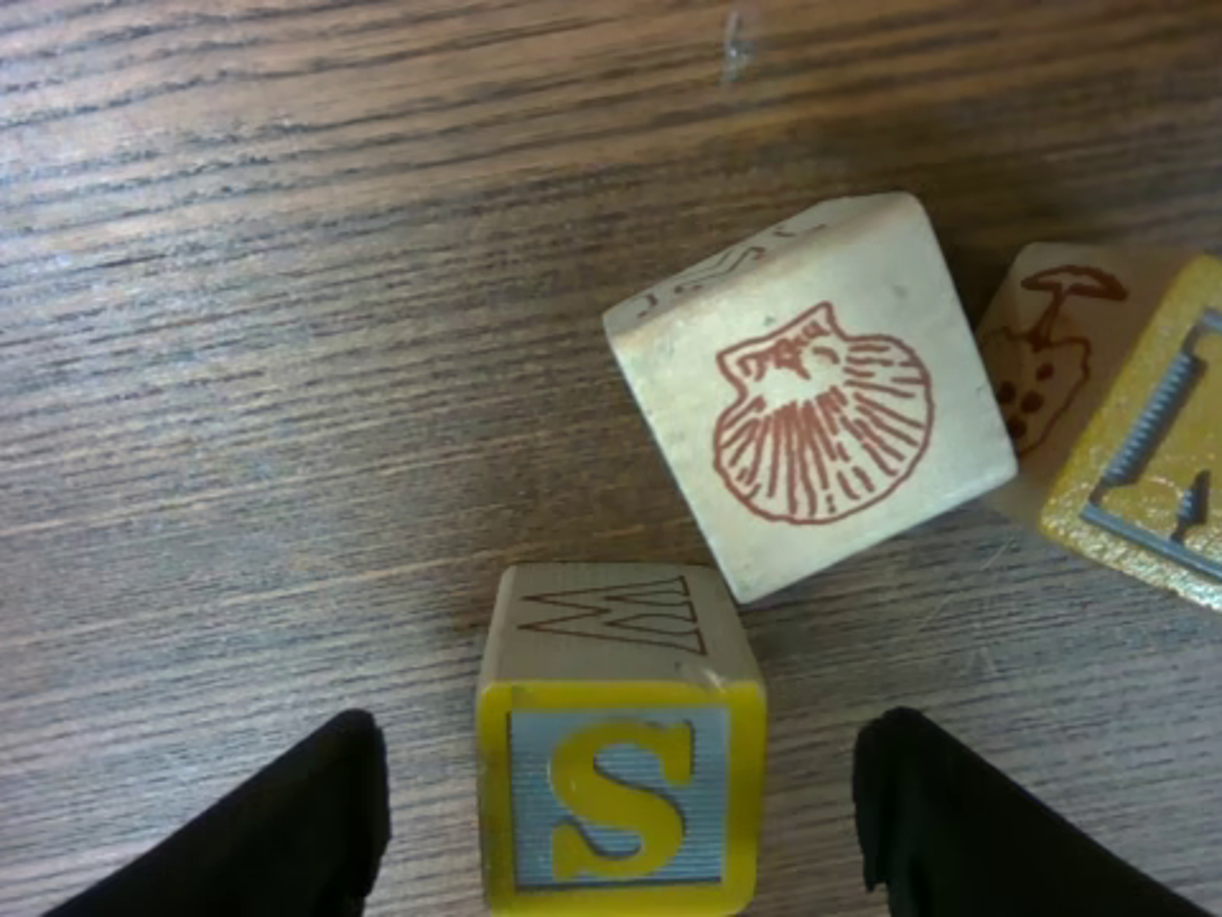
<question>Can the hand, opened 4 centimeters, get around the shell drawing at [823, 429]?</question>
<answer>Yes.</answer>
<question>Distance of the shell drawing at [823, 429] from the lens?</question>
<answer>7.7 centimeters.</answer>
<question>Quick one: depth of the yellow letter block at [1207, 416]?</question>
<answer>7.8 centimeters.</answer>
